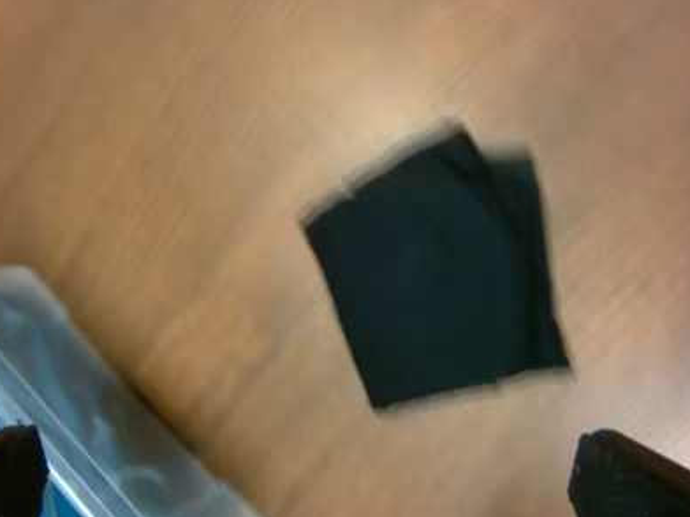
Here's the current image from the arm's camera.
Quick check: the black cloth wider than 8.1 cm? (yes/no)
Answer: Yes.
